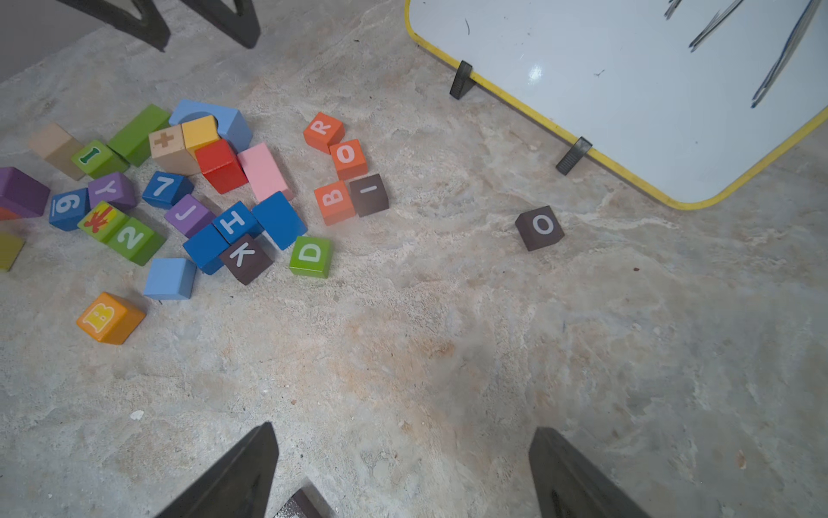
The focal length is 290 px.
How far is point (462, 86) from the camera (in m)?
0.316
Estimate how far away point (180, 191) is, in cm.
27.7
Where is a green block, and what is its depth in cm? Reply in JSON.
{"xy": [130, 141], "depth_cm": 29.4}
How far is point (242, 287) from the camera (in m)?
0.260
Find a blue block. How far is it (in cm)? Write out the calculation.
Position in the image: (274, 213)
Edges: (266, 230), (294, 210)
Span in the image = √((294 − 266)² + (230 − 210)²) = 34 px
True span ≈ 2.9 cm
Depth = focal length × true span / span in the image = 290 × 2.9 / 34 = 24.7 cm
